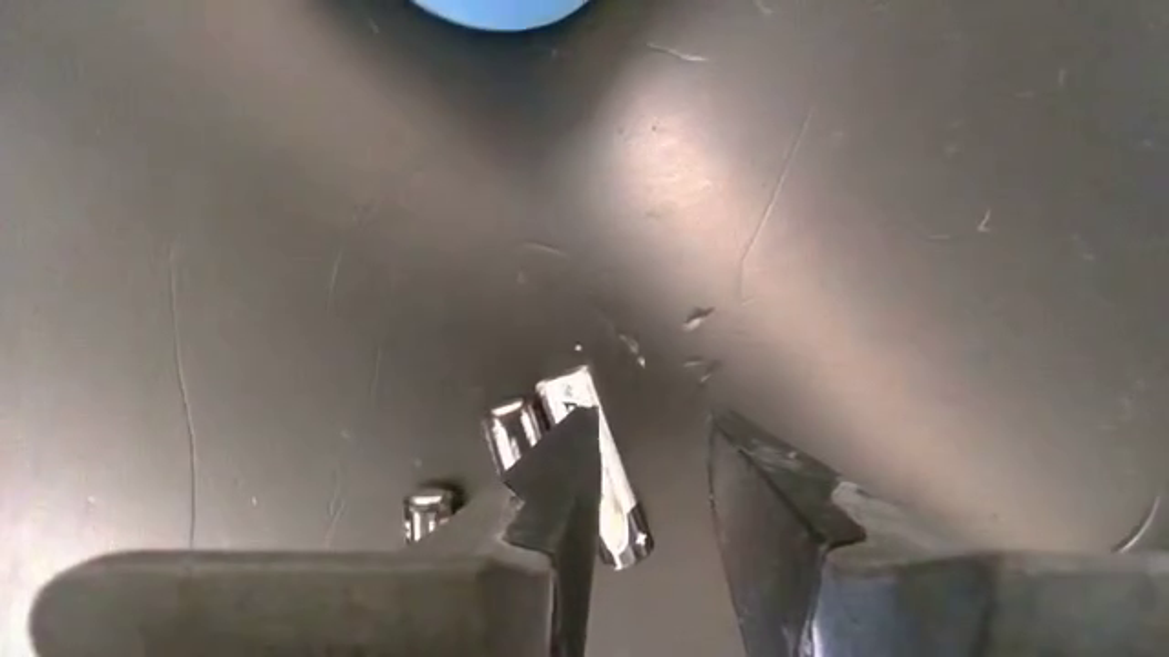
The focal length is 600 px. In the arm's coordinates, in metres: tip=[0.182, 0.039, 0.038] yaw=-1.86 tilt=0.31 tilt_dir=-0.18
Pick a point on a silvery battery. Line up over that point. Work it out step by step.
Silvery battery: pixel (567, 393)
Spot straight below the gripper: (640, 395)
Gap right in the picture ≈ -0.018 m
Gap up in the picture ≈ 0.000 m
Picture right, in the arm's axes = (cos(yaw), sin(yaw)) = (cos(-1.86), sin(-1.86)) = (-0.285, -0.958)
Picture up, in the arm's axes = (-sin(yaw), cos(yaw)) = (0.958, -0.285)
Move = gap right * picture right + gap up * picture up = -0.018 * (-0.285, -0.958) + 0.000 * (0.958, -0.285) = (0.005, 0.017) m
Target = tip + move = (0.182, 0.039) + (0.005, 0.017) = (0.187, 0.056) m
Length of the move = sqrt(0.005^2 + 0.017^2) = 0.018 m
Lined up already (within 0.02 m)? 0.018 < 0.02, so yes
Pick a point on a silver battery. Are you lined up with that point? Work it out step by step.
Silver battery: pixel (428, 504)
Spot straight below the gripper: (640, 395)
Gap right in the picture ≈ -0.052 m
Gap up in the picture ≈ -0.027 m
Picture right, in the arm's axes = (cos(yaw), sin(yaw)) = (cos(-1.86), sin(-1.86)) = (-0.285, -0.958)
Picture up, in the arm's axes = (-sin(yaw), cos(yaw)) = (0.958, -0.285)
Move = gap right * picture right + gap up * picture up = -0.052 * (-0.285, -0.958) + (-0.027) * (0.958, -0.285) = (-0.011, 0.058) m
Target = tip + move = (0.182, 0.039) + (-0.011, 0.058) = (0.171, 0.097) m
Length of the move = sqrt((-0.011)^2 + 0.058^2) = 0.059 m
Lined up (within 0.02 m)? 0.059 >= 0.02, so no
